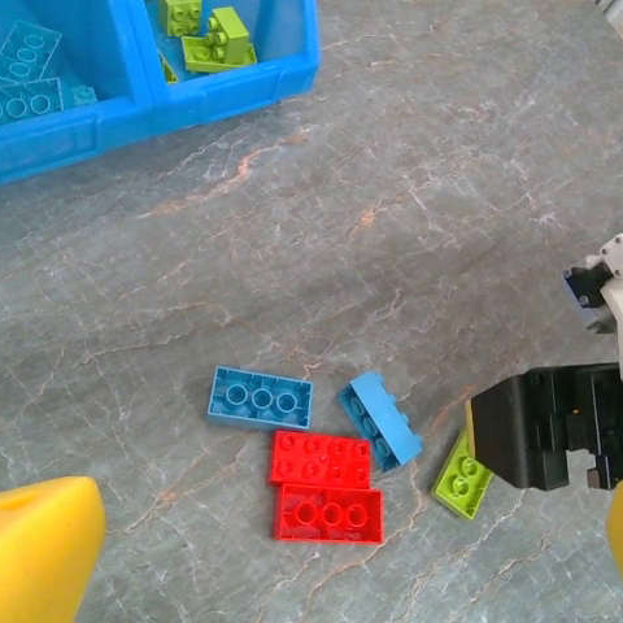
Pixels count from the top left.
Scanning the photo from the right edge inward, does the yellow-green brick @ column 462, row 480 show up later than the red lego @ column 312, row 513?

no

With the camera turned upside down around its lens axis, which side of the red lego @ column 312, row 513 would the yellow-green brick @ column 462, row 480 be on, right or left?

left

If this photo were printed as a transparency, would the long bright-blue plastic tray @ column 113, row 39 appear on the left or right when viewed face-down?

right

